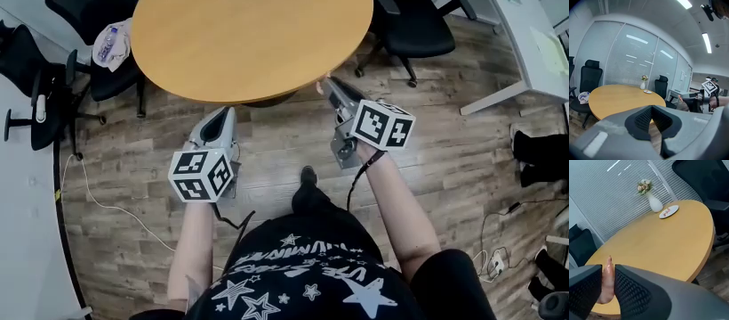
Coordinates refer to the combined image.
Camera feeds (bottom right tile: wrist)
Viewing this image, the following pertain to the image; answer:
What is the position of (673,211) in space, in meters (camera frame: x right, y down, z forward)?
(0.170, -0.183, 0.679)

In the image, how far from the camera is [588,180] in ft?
2.891

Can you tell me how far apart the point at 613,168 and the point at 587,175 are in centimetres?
35.5

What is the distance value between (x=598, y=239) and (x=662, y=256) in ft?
3.807

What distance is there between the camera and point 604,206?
107.1 cm

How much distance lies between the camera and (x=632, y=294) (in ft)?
0.259

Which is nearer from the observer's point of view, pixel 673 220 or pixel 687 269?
pixel 687 269

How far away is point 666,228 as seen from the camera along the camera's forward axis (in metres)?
0.579

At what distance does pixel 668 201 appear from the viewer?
1.088 m

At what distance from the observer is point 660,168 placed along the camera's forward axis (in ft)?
2.930

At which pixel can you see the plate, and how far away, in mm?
(668, 211), 724 mm

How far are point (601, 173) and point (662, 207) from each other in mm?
788

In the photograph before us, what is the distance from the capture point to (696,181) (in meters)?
0.794

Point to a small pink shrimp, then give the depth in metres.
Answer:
[607, 281], 0.105 metres

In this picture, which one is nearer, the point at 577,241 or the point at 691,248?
the point at 691,248

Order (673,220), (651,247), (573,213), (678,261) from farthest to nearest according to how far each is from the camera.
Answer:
1. (573,213)
2. (673,220)
3. (651,247)
4. (678,261)

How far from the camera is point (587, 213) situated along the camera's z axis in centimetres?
110.0

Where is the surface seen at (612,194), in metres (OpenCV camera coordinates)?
(-0.392, -0.531, 1.003)

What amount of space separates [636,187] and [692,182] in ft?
1.836
